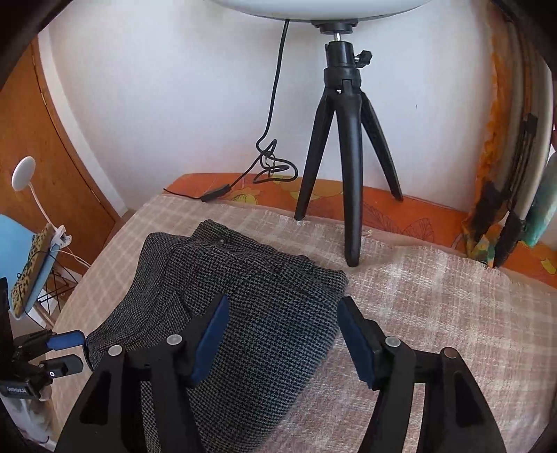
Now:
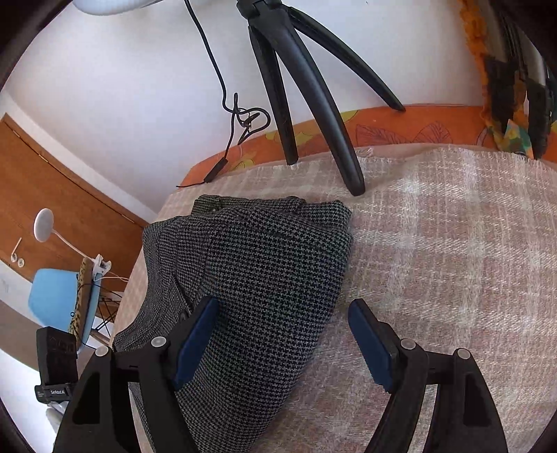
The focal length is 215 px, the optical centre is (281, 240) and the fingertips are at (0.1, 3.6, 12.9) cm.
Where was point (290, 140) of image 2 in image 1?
[305, 201]
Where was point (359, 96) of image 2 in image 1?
[369, 175]
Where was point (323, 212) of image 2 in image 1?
[331, 278]
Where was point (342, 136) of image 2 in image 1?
[358, 216]
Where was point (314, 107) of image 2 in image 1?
[346, 186]
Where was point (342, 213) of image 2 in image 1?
[344, 282]
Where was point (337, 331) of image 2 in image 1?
[324, 369]
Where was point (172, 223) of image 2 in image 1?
[190, 246]
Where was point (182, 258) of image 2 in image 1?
[199, 284]
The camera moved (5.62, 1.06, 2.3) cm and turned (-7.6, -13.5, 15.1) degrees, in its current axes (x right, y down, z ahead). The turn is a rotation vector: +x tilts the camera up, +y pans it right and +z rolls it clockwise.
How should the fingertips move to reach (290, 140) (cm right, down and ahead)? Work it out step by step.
Match in image 1: (305, 201)
Lens distortion: small
With the camera's turn undone = (305, 201) rotated by (7.6, 13.5, -15.1) degrees = (344, 156)
Parallax in x = 344 - 290 = 54 px
Pixels from centre = 344 - 281 = 63 px
Depth = (focal length * move right - pixels from centre * move ahead) / parallax = (215 * 5.62 - 63 * 2.3) / 54 = (1208.3 - 144.9) / 54 = 1063.4 / 54 = 19.7 cm
Right of the camera ~ 0.9 cm
Down from the camera ~ -10.0 cm
Offset = (right, down, depth) - fingertips = (0.9, -10.0, 19.7) - (0.1, 3.6, 12.9) = (0.8, -13.6, 6.8) cm
Between the fingers? no
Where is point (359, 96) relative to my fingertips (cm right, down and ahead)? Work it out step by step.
Match in image 1: (369, 175)
Lens distortion: too large to triangulate
Depth by eye ~ 19.6 cm
Right of the camera ~ 9.0 cm
Down from the camera ~ -16.8 cm
Offset = (right, down, depth) - fingertips = (9.0, -16.8, 19.6) - (0.1, 3.6, 12.9) = (8.9, -20.4, 6.7) cm
Between the fingers? no
